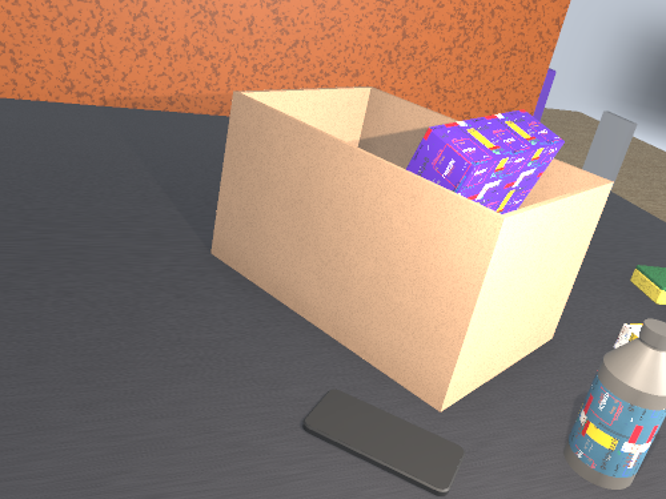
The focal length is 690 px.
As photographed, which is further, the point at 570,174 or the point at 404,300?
the point at 570,174

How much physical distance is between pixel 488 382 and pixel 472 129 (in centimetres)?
28.1

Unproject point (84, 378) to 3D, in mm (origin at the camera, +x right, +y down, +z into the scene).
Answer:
(-231, 120, 643)

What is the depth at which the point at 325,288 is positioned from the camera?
780mm

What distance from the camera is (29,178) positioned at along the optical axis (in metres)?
1.009

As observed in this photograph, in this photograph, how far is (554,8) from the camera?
5.538 feet

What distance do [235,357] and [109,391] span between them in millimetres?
134

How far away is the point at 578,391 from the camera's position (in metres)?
0.788

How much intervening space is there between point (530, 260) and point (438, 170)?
0.134 metres

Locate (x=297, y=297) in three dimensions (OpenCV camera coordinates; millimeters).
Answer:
(-42, 57, 815)

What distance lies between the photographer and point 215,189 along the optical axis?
1112 millimetres

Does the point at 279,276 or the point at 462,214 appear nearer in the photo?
the point at 462,214

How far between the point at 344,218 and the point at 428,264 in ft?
0.374

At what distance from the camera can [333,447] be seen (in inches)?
24.60

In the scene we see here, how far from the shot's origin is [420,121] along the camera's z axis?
0.952 meters

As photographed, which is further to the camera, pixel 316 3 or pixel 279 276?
pixel 316 3

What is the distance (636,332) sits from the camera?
2.853 feet
